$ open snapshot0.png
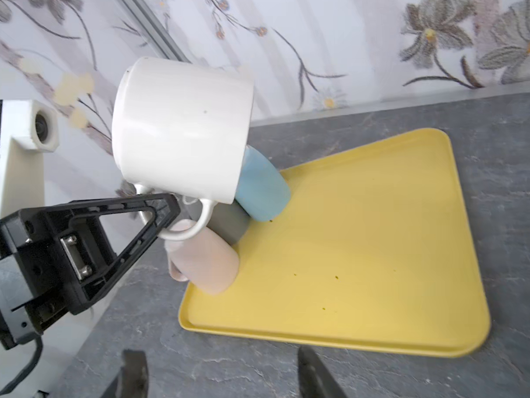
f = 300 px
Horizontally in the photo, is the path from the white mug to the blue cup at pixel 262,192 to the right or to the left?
right
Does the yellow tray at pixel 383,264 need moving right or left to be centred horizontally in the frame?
left
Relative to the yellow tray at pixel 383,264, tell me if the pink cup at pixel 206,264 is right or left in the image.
left
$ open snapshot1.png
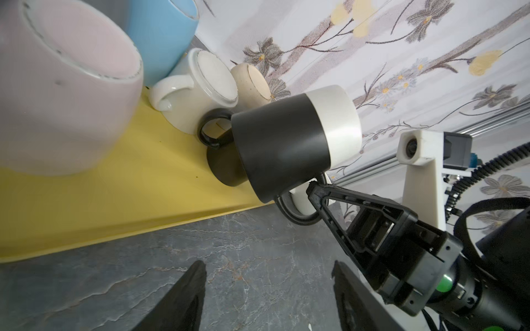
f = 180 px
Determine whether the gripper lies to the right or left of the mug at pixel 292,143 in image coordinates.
left
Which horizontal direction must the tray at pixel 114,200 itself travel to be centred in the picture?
right
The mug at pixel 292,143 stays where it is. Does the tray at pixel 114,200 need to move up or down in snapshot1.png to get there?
up
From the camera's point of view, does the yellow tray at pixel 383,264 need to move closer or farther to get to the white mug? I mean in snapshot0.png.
closer
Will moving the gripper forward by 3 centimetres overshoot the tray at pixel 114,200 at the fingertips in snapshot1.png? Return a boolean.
False
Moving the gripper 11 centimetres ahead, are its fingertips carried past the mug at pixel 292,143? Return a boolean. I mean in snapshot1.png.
True
